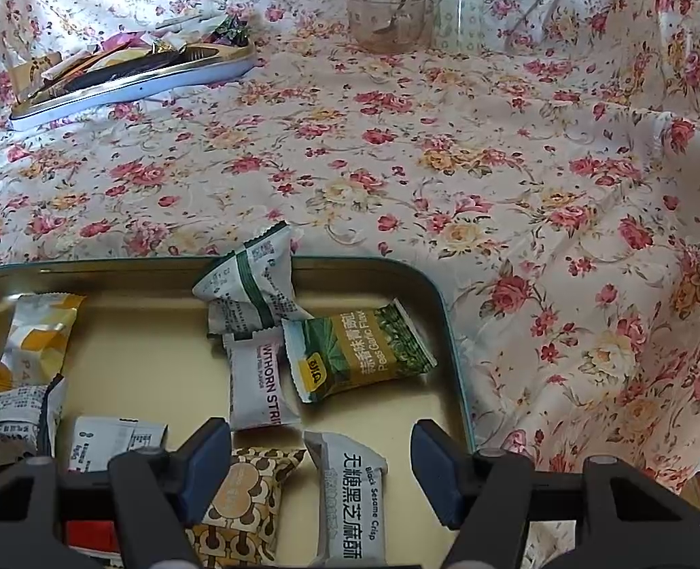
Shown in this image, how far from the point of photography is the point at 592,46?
48.8 centimetres

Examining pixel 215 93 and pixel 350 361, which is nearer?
pixel 350 361

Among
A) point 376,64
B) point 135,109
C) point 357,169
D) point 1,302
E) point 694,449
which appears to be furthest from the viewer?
point 376,64

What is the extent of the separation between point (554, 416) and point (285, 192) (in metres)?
0.230

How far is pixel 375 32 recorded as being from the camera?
581 mm

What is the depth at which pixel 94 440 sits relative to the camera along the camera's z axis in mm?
219

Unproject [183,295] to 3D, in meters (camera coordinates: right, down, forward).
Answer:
(-0.101, 0.006, 0.298)

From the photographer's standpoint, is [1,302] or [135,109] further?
[135,109]

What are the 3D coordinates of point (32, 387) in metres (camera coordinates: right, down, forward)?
(-0.167, 0.053, 0.227)

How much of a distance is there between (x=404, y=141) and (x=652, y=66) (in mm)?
242

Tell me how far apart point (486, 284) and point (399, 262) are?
5.2 centimetres

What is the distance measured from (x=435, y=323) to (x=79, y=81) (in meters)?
0.444

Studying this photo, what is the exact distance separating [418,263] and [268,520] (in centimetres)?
16.8

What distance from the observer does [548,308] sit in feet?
0.948

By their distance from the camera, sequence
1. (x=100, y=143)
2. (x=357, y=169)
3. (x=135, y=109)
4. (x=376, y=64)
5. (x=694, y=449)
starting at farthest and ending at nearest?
(x=376, y=64) > (x=135, y=109) > (x=100, y=143) > (x=357, y=169) > (x=694, y=449)

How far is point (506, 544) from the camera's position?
0.200ft

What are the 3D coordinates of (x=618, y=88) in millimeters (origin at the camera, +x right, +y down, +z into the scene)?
(266, -194, 425)

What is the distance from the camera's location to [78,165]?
16.15 inches

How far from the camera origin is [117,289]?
0.296m

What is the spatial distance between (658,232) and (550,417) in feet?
0.553

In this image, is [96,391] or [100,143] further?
[100,143]

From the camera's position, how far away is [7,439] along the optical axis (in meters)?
0.201

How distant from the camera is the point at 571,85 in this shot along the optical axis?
18.86 inches
